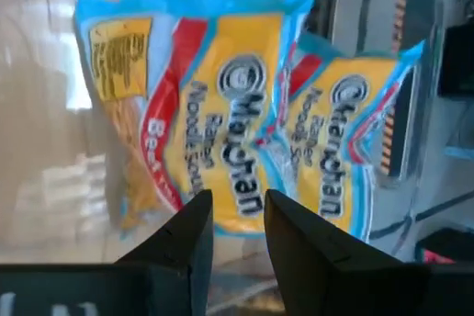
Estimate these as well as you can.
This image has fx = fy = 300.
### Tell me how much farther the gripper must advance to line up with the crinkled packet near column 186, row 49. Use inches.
2.3 inches

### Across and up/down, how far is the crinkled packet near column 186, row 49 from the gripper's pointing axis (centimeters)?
2.5 centimeters to the left; 5.3 centimeters up

